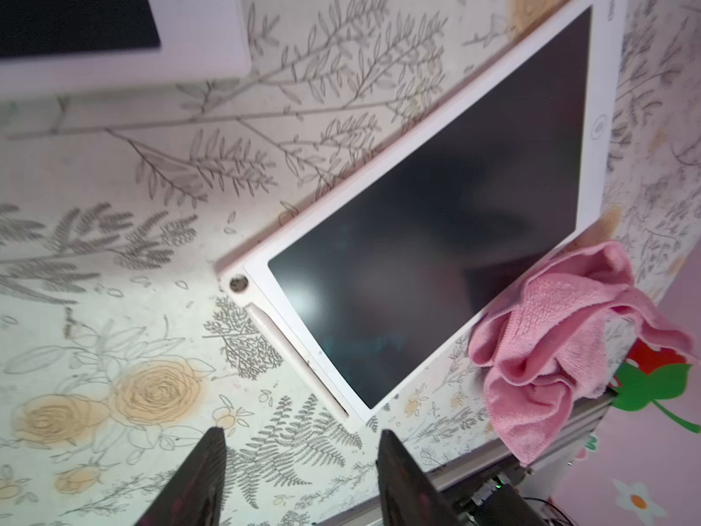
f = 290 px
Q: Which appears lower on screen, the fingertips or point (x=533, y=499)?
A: point (x=533, y=499)
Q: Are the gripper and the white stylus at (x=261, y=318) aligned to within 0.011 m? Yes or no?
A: no
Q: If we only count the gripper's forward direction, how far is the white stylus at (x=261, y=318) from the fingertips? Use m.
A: about 0.058 m
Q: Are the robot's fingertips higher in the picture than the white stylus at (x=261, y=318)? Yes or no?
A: no
